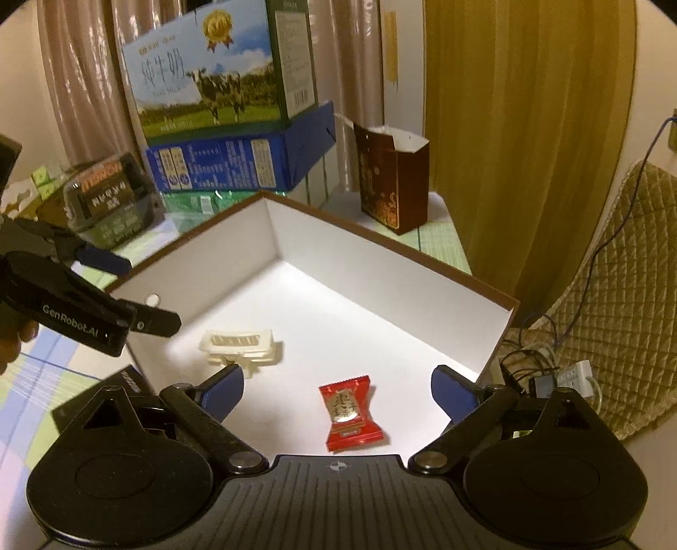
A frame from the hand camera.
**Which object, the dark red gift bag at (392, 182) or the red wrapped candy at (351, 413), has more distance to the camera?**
The dark red gift bag.

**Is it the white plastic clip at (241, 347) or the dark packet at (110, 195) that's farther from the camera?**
The dark packet.

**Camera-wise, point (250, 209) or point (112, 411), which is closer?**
Point (112, 411).

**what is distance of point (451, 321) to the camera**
About 296 millimetres.

